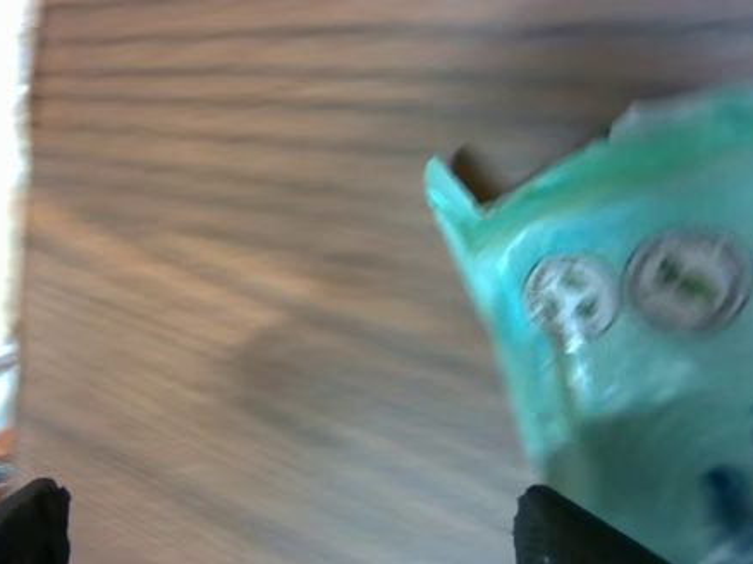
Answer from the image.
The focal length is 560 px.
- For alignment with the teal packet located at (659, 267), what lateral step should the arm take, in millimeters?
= right 60
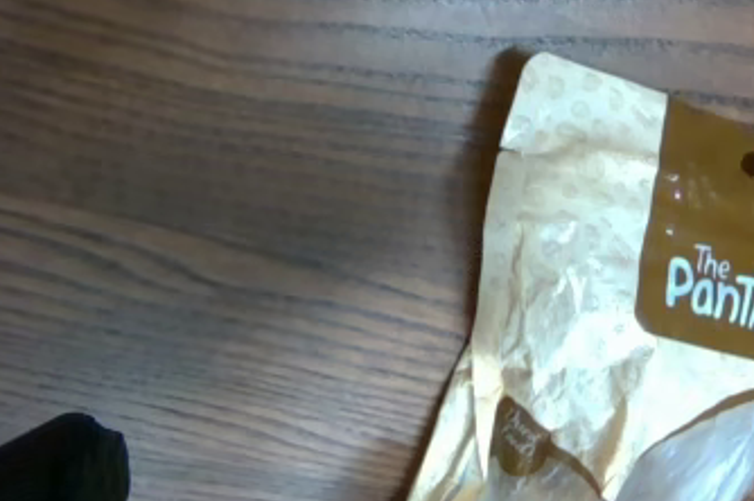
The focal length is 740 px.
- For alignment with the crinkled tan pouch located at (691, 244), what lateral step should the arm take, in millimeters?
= right 63
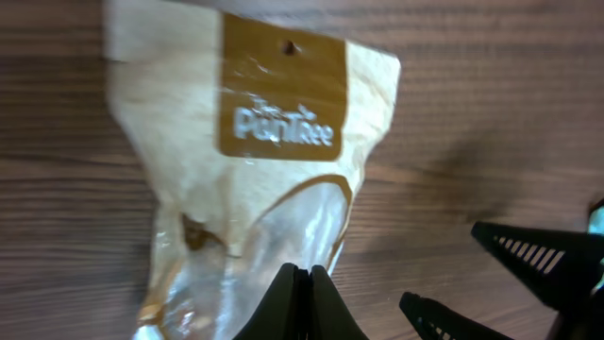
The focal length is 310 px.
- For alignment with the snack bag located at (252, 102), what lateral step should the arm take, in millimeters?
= left 22
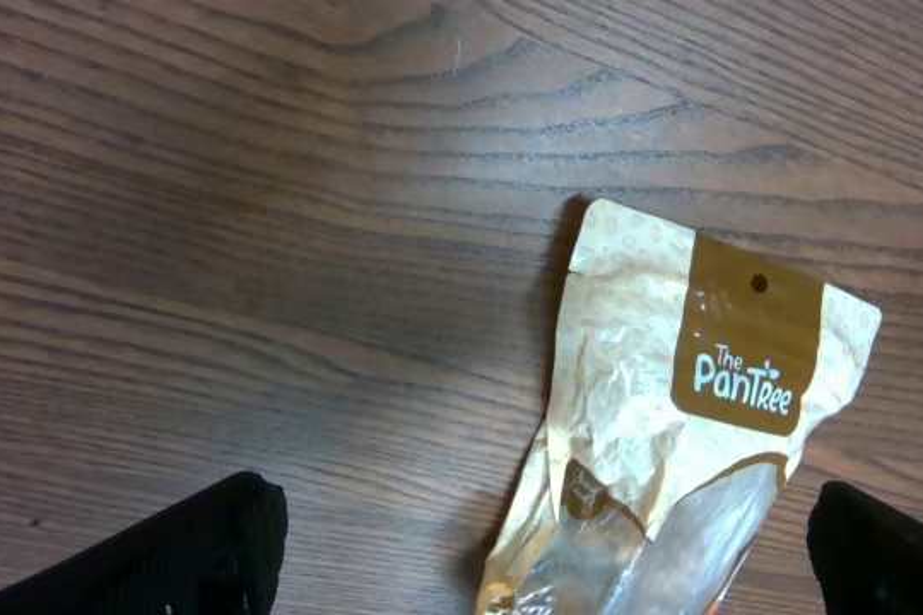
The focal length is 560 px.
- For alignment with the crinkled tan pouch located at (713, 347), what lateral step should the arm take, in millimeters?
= right 63
